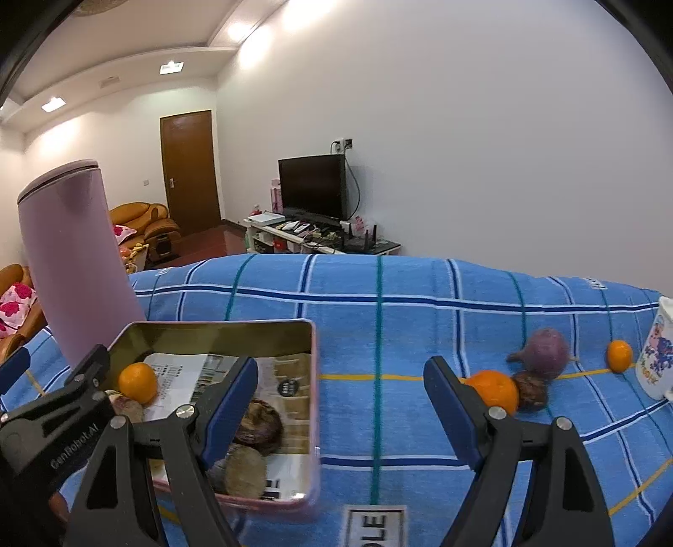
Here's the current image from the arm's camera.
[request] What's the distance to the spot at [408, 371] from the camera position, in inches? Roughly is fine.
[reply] 8 inches.
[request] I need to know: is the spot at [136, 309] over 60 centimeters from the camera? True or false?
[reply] False.
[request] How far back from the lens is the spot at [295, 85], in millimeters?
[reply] It's 1690 millimeters away.
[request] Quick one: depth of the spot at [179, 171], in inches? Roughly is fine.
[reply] Close to 126 inches.
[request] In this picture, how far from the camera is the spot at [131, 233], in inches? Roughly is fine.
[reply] The depth is 94 inches.
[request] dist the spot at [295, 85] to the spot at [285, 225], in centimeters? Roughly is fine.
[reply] Roughly 129 centimeters.
